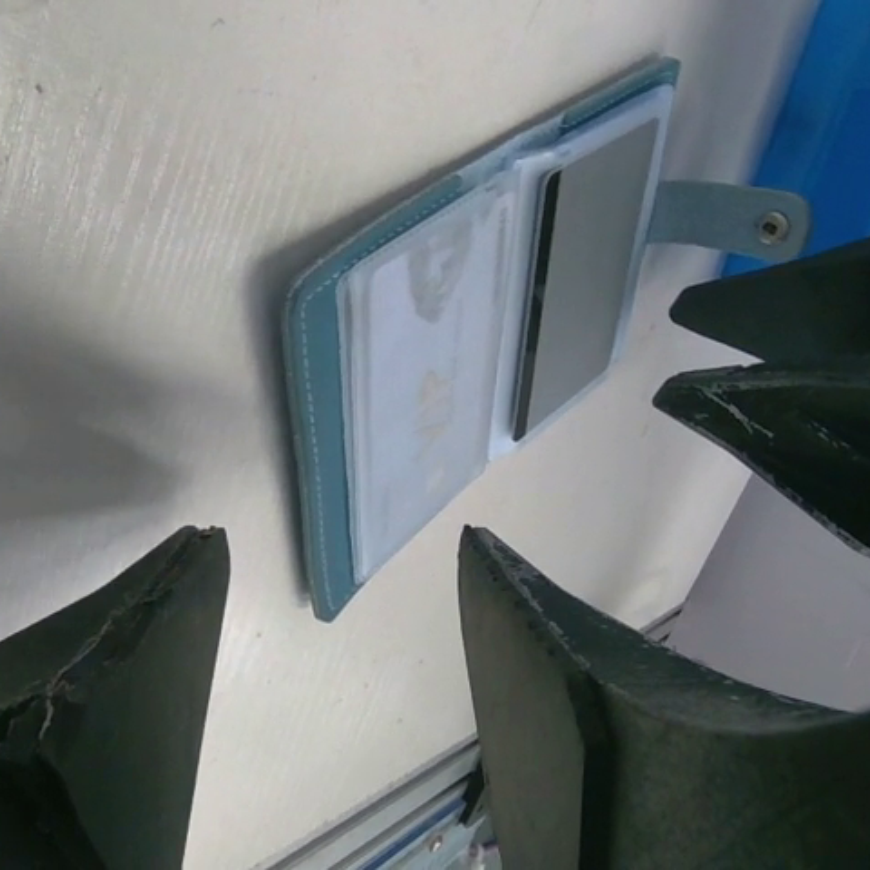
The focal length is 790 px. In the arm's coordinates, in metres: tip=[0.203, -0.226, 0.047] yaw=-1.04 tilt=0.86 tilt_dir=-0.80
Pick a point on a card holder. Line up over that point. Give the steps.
Card holder: pixel (461, 312)
Spot straight below the gripper: (234, 471)
Offset right in the image ≈ 0.065 m
Offset up in the image ≈ 0.013 m
Image right, in the arm's axes = (cos(yaw), sin(yaw)) = (cos(-1.04), sin(-1.04)) = (0.506, -0.862)
Image up, in the arm's axes = (-sin(yaw), cos(yaw)) = (0.862, 0.506)
Move = offset right · image right + offset up · image up = 0.065 · (0.506, -0.862) + 0.013 · (0.862, 0.506) = (0.044, -0.049) m
Target = tip + move = (0.203, -0.226) + (0.044, -0.049) = (0.247, -0.275) m
Distance to move = √(0.044² + (-0.049)²) = 0.066 m
Already lined up (within 0.02 m)? 0.066 ≥ 0.02, so no
